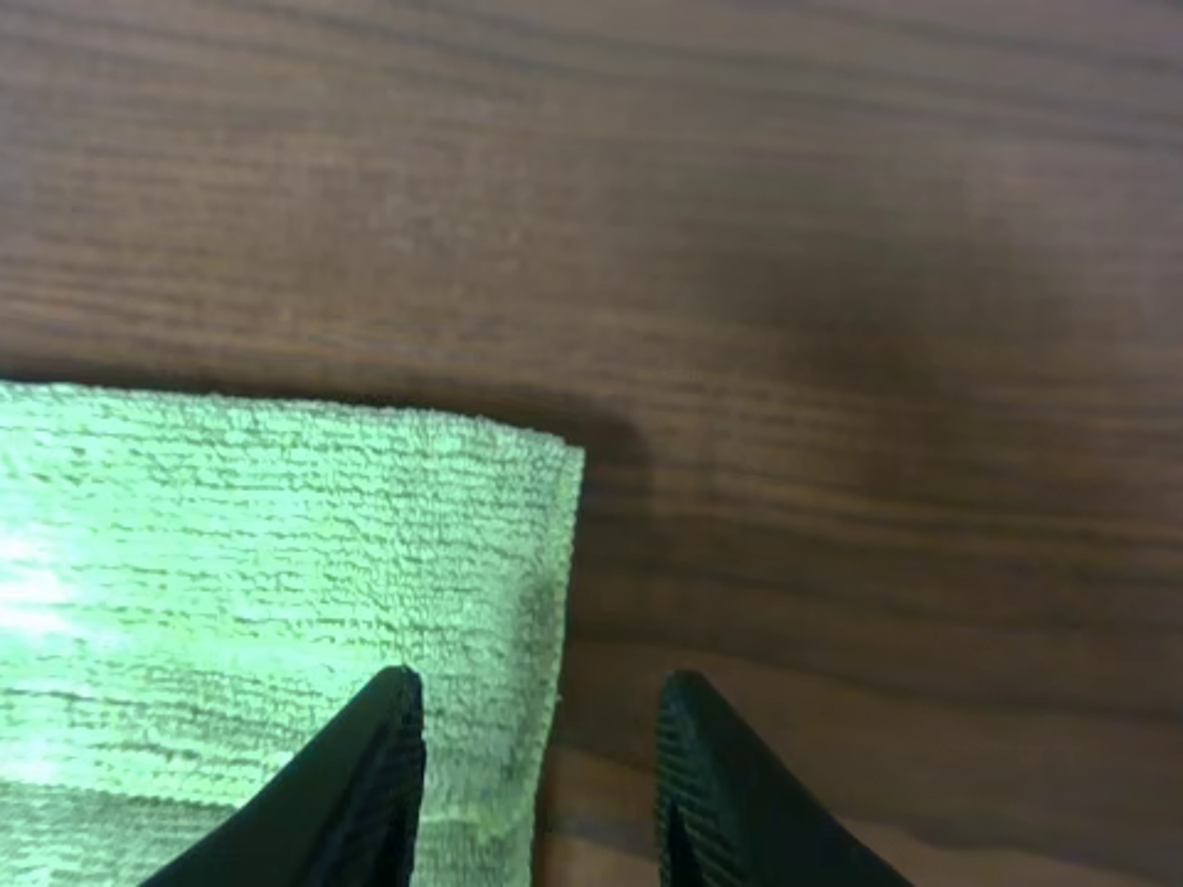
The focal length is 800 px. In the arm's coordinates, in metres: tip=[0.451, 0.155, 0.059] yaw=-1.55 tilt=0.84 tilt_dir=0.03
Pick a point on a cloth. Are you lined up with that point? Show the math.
Cloth: pixel (97, 580)
Where the gripper would land if it went straight down: (539, 744)
Gap right in the picture ≈ -0.075 m
Gap up in the picture ≈ 0.026 m
Picture right, in the arm's axes = (cos(yaw), sin(yaw)) = (cos(-1.55), sin(-1.55)) = (0.021, -1.000)
Picture up, in the arm's axes = (-sin(yaw), cos(yaw)) = (1.000, 0.021)
Move = gap right × picture right + gap up × picture up = -0.075 × (0.021, -1.000) + 0.026 × (1.000, 0.021) = (0.024, 0.076) m
Goal = tip + move = (0.451, 0.155) + (0.024, 0.076) = (0.475, 0.231) m
Distance to move = √(0.024² + 0.076²) = 0.080 m
Lined up (within 0.02 m)? 0.080 ≥ 0.02, so no
